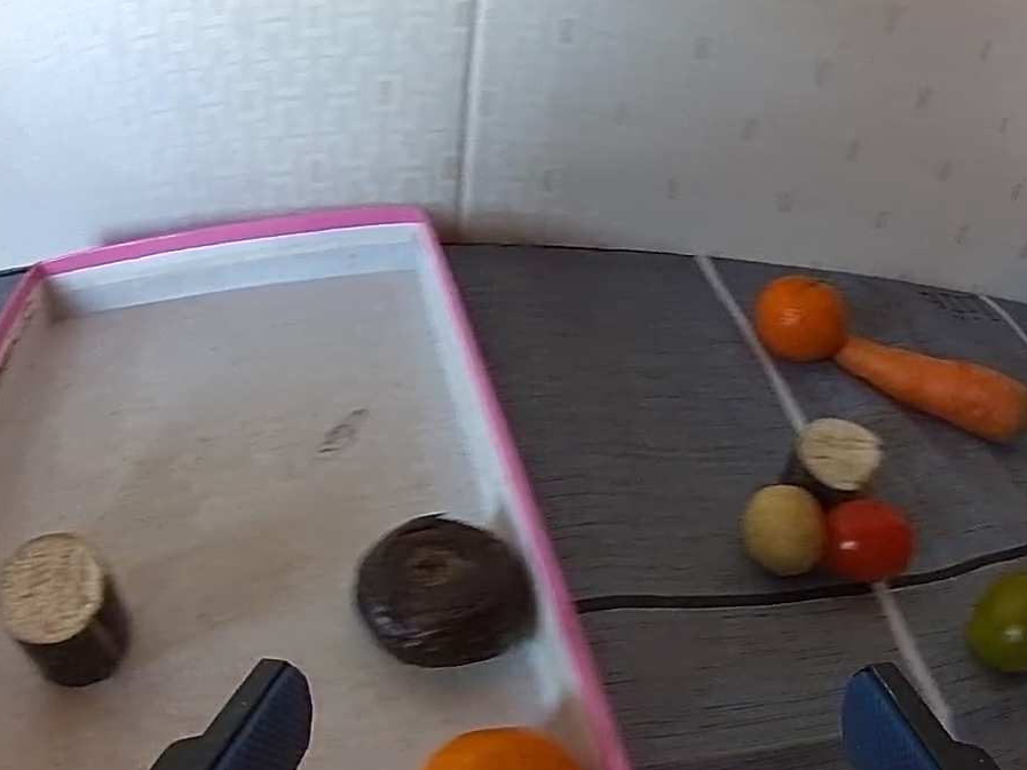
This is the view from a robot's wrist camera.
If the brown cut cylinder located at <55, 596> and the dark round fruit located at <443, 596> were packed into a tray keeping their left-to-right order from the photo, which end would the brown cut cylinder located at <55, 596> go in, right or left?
left
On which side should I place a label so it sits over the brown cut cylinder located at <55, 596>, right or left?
left
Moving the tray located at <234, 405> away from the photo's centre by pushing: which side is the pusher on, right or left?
right
